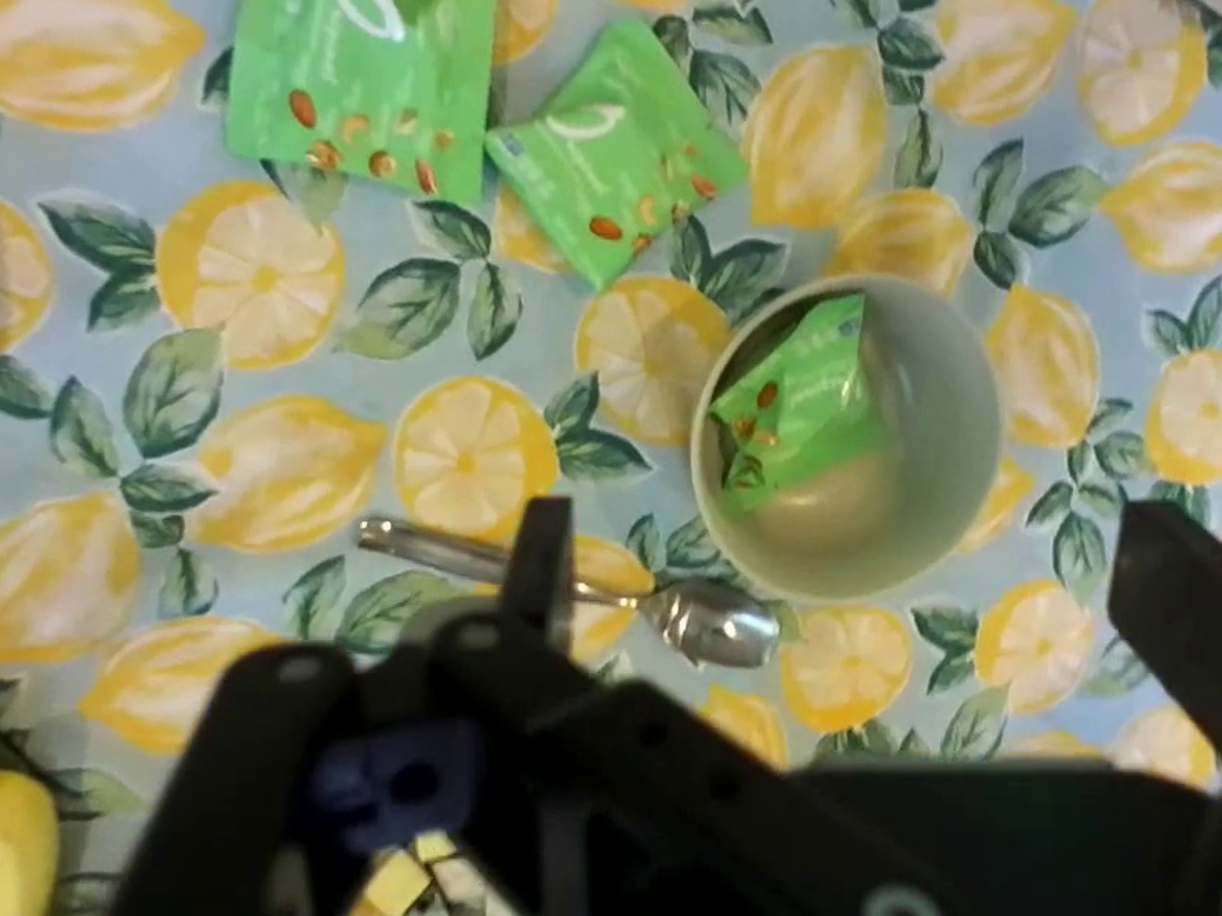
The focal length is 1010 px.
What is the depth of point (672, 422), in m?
0.481
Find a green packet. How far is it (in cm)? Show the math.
Position in the image: (357, 100)
Opposite edges: (237, 37), (489, 91)
Span in the image = √((489 - 237)² + (91 - 37)²) = 258 px
Real span ≈ 9.8 cm
Distance from the camera = focal length × real span / span in the image = 1010 × 9.8 / 258 = 38.4 cm
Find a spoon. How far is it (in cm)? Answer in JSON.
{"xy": [706, 617], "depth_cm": 49.1}
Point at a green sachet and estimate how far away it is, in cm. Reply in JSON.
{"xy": [799, 410], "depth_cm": 45.8}
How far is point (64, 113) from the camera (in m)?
0.396
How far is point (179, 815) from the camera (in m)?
0.088
